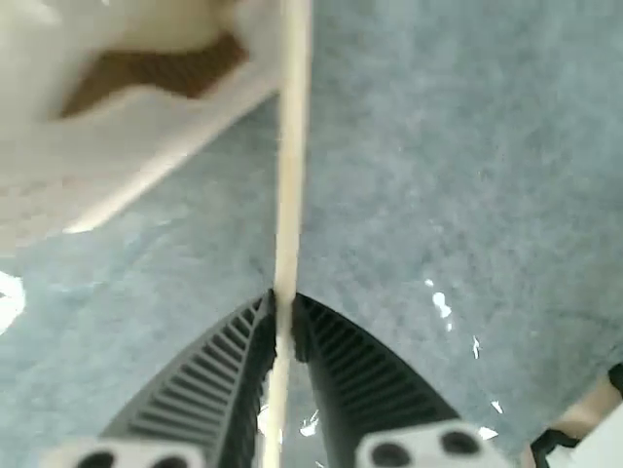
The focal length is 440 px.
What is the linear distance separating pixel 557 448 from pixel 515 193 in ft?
0.437

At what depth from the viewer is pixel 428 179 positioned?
0.651 feet

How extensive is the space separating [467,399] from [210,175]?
0.167 meters

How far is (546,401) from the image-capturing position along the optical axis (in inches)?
8.71

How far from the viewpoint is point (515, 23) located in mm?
184

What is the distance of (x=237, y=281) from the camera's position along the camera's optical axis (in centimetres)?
20.8

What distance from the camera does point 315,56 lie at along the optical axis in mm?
187

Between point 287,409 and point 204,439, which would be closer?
point 204,439

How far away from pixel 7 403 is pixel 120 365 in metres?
0.063

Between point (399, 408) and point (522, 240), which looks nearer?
point (399, 408)

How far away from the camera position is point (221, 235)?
0.204 m

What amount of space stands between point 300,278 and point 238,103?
8.3cm

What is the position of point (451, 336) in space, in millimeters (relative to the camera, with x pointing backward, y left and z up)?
(-215, -69, -50)

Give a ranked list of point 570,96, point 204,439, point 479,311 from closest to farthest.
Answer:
point 204,439
point 570,96
point 479,311

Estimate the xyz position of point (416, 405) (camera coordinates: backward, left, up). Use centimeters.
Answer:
(-8.5, -2.0, -3.3)

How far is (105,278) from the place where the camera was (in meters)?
0.208

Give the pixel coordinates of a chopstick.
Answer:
[293,145]

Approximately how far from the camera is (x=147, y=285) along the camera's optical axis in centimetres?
20.9
